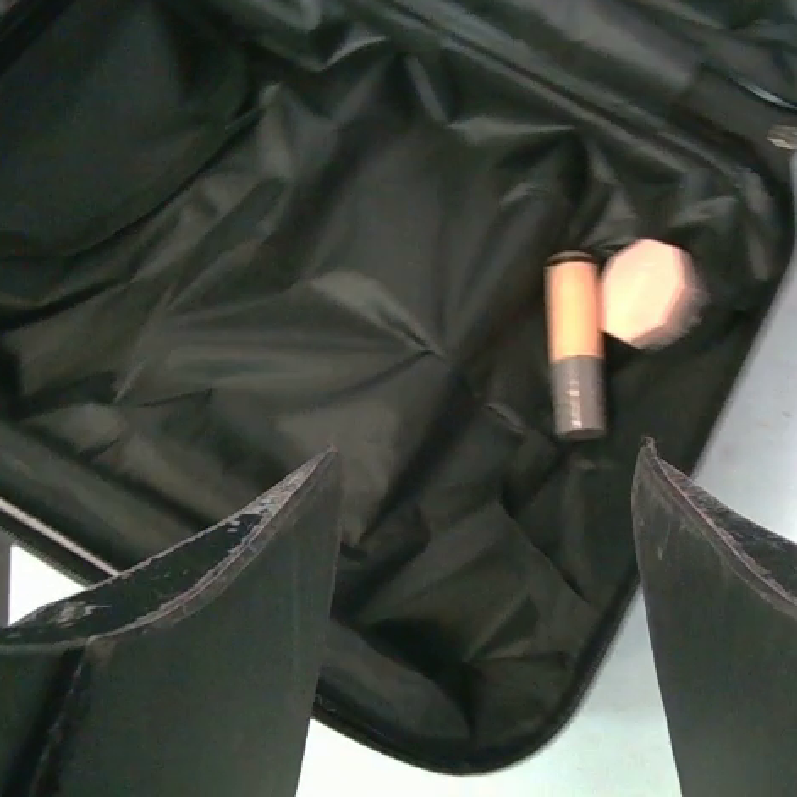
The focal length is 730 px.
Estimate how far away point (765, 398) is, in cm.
49.7
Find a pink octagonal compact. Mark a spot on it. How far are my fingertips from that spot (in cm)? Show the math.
Where the fingertips would meet: pixel (487, 474), depth ≈ 14.9 cm
Pink octagonal compact: pixel (650, 291), depth ≈ 44.0 cm
Forward = object depth - fingertip depth = 44.0 - 14.9 = 29.1 cm
Right of the fingertips ≈ 9.5 cm
Down from the fingertips ≈ -7.7 cm
Total distance = √(forward² + right² + down²) = √(29.1² + 9.5² + (-7.7)²) = 31.6 cm
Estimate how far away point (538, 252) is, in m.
0.460
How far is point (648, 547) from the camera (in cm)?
13.4
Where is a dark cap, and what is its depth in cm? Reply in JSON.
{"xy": [576, 346], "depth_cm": 44.5}
